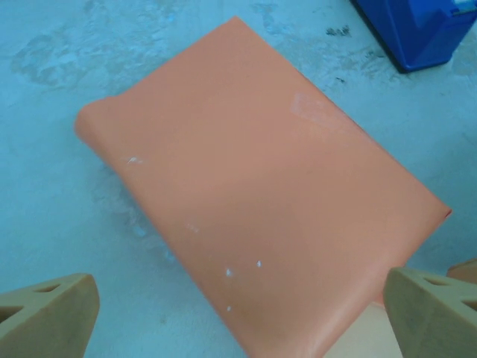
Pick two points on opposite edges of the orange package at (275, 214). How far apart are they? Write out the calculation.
Physical span ≈ 20.7 cm
Edge pixels: (136, 85), (370, 302)
Apparent span = sqrt((370 - 136)^2 + (302 - 85)^2) = 319 px
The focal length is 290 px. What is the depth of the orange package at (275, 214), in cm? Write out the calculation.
Distance = focal length * physical span / apparent span = 290 * 20.7 / 319 = 18.8 cm
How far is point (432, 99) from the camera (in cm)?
30.5
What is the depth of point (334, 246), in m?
0.17
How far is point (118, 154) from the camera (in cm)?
18.6
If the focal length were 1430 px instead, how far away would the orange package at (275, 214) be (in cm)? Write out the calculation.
Distance = focal length * physical span / apparent span = 1430 * 20.7 / 319 = 92.8 cm
